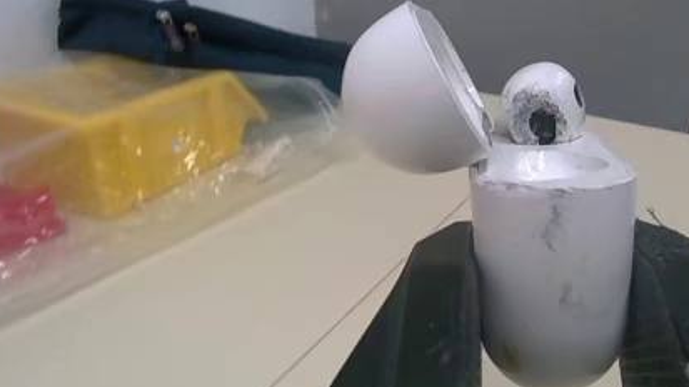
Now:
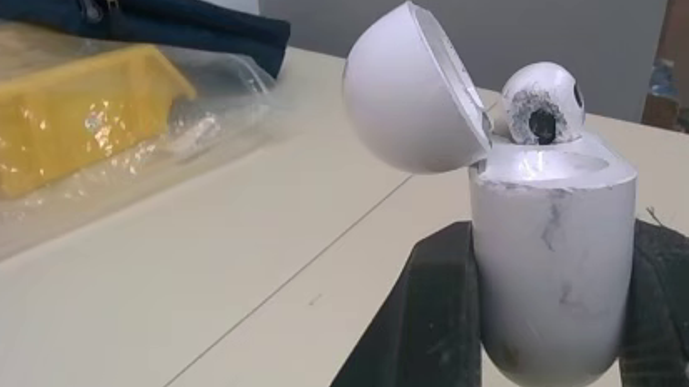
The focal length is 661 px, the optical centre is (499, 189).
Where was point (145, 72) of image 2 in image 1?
[224, 97]
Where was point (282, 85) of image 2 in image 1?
[344, 104]
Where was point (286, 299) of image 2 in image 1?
[366, 310]
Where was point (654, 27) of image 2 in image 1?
out of view
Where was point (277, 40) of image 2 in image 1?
[337, 62]
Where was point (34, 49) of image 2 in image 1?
[124, 79]
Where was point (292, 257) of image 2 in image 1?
[368, 271]
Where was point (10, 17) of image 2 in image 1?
[101, 50]
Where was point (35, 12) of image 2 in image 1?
[124, 45]
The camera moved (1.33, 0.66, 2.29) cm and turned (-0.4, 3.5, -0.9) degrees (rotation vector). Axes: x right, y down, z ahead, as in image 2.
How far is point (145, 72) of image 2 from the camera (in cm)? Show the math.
Match in image 1: (224, 97)
Lens distortion: small
Without the rotation = (224, 97) rotated by (0.4, -3.5, 0.9) degrees = (177, 85)
Shift in x = 177 - 145 = 32 px
Pixels from centre = 177 - 499 = -322 px
Depth = (focal length × move right - pixels from centre × move ahead) / shift = (661 × 1.33 - (-322) × 2.29) / 32 = (879.13 - (-737.38)) / 32 = 1616.51 / 32 = 50.5 cm
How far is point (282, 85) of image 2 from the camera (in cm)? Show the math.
Match in image 1: (344, 104)
Lens distortion: small
Without the rotation = (344, 104) rotated by (0.4, -3.5, 0.9) degrees = (302, 95)
Shift in x = 302 - 282 = 20 px
Pixels from centre = 302 - 499 = -197 px
Depth = (focal length × move right - pixels from centre × move ahead) / shift = (661 × 1.33 - (-197) × 2.29) / 20 = (879.13 - (-451.13)) / 20 = 1330.26 / 20 = 66.5 cm
